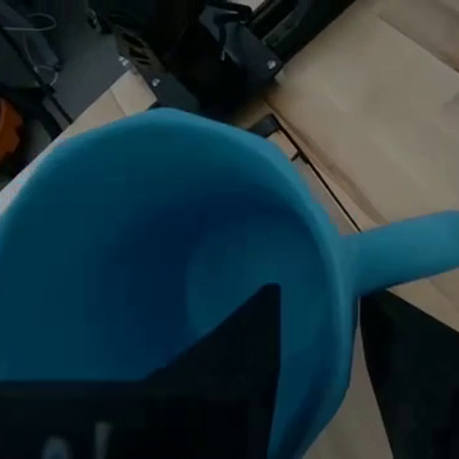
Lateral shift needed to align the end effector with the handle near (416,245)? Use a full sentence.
Relative to the jaws, the side-to-side position of the handle near (416,245) is 1.9 centimeters right.

